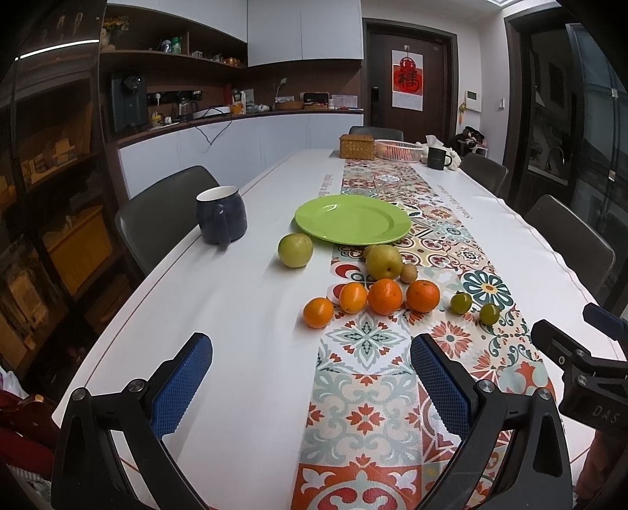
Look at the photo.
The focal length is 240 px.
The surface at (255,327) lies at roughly 10.2 inches from the camera.
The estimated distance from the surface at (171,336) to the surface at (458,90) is 108.6 inches.
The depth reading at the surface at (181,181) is 20.5 inches.
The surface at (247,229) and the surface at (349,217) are 7.9 inches apart.
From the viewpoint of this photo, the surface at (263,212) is 20.4 inches away.
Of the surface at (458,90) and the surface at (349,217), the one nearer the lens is the surface at (349,217).
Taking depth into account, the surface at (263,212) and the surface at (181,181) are 9.6 inches apart.
